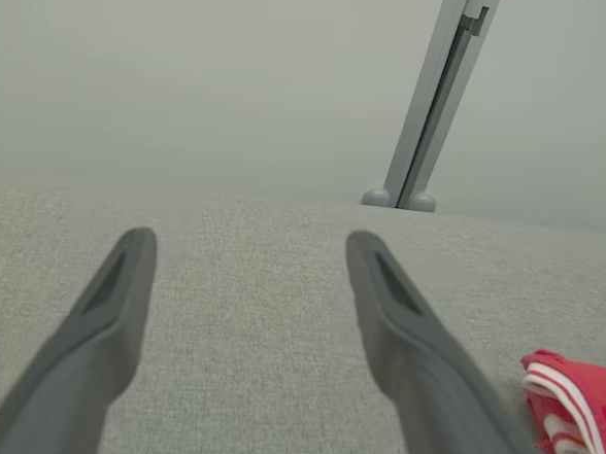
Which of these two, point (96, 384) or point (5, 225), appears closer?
point (96, 384)

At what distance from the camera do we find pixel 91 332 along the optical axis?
81mm

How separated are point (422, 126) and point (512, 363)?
47.7 cm

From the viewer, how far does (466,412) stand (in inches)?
2.72

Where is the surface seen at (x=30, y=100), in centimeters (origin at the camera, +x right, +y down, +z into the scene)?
(-34.8, -16.2, 61.6)

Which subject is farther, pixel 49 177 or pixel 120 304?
pixel 49 177

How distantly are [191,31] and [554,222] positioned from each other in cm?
61.1

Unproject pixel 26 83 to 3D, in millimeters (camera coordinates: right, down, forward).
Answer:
(-348, -181, 605)

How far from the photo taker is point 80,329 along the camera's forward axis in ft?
0.266

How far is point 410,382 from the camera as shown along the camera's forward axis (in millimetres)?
76

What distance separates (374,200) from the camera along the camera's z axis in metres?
0.756

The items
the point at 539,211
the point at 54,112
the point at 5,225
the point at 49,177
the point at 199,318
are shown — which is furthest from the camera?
the point at 539,211

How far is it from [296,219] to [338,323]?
12.1cm

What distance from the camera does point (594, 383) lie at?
230 millimetres

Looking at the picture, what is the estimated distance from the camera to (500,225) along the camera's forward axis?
1.471 feet

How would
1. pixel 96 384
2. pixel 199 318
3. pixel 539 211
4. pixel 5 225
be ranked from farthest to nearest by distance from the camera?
pixel 539 211 > pixel 5 225 > pixel 199 318 > pixel 96 384

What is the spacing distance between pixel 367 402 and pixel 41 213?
245mm

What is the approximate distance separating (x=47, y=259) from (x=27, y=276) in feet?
0.062

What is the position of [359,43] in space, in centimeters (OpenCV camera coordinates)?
(6.9, -22.9, 62.9)

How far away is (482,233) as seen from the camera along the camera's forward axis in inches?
16.86

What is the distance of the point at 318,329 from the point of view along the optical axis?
0.913 ft

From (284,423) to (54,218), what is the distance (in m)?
0.211

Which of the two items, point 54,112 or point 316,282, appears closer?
point 316,282
